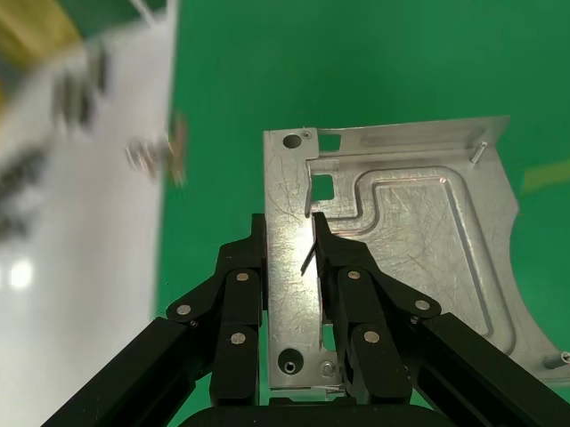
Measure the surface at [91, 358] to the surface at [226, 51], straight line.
Roughly 30.6cm
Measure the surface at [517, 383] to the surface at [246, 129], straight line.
Roughly 29.0cm
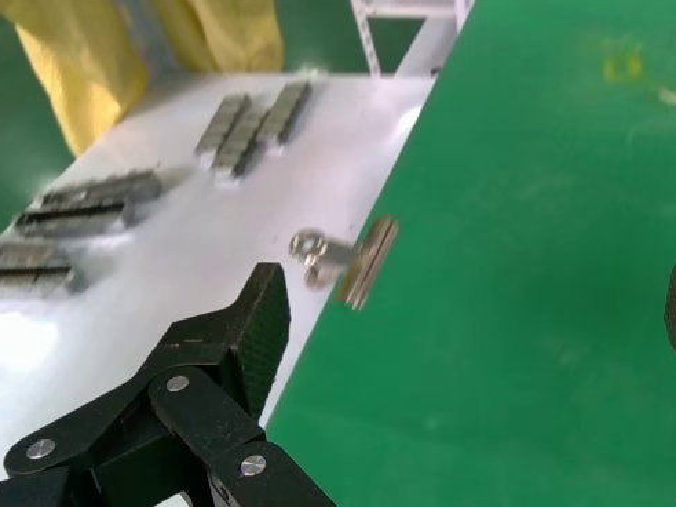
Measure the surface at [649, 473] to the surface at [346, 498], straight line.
Roughly 14.2cm
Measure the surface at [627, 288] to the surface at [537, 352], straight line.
Roughly 6.9cm
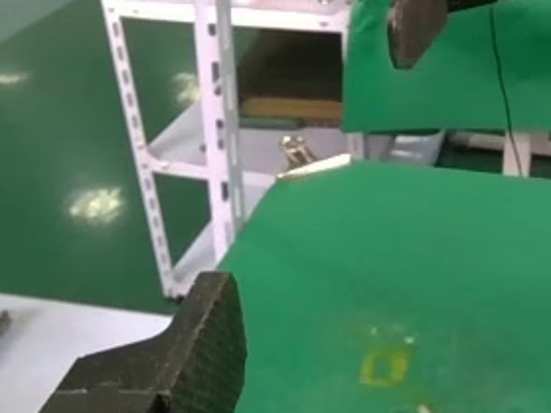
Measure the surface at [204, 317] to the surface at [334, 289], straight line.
Roughly 52.0cm
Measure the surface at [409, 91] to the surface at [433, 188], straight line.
Roughly 57.4cm
